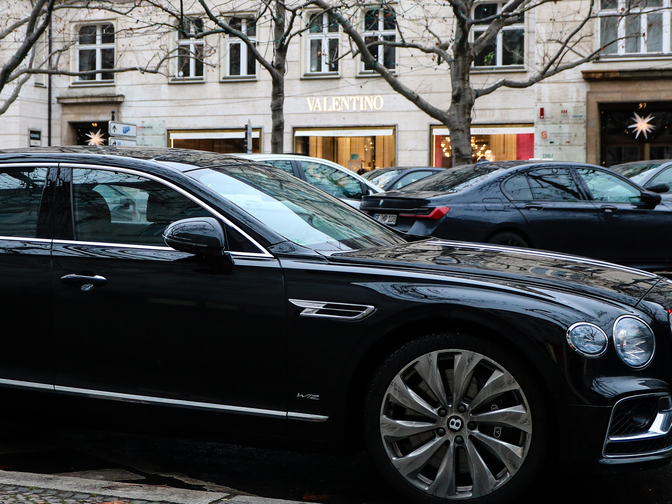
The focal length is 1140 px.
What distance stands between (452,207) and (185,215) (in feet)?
27.5

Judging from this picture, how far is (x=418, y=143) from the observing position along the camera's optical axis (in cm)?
3486

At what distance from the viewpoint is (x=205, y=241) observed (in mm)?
4913

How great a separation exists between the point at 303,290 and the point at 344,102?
1218 inches

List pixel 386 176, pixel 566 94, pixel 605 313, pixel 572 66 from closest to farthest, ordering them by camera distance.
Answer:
pixel 605 313, pixel 386 176, pixel 572 66, pixel 566 94

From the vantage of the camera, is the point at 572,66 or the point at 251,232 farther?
the point at 572,66

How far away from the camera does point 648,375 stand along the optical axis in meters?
4.78

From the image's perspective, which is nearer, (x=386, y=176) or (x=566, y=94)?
(x=386, y=176)

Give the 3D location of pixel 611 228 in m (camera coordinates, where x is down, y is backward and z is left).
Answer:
(-0.30, -14.27, -3.34)

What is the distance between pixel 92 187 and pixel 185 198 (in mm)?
499

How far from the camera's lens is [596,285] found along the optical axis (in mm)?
5007

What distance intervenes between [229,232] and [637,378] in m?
1.82

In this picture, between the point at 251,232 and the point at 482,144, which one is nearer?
the point at 251,232

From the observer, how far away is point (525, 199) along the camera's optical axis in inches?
544

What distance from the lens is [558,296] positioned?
187 inches

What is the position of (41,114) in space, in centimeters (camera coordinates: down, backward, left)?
(-475, -3852, 1016)

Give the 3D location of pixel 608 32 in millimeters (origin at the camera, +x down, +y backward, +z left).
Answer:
(-6275, -33140, -7733)

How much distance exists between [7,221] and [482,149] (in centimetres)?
2951

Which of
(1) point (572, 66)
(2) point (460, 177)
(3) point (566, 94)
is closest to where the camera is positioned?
(2) point (460, 177)

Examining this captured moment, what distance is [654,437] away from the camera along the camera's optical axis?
478cm

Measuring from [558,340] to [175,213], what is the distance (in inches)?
70.8

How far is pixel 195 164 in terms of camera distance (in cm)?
552

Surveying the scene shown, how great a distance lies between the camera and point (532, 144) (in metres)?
34.0
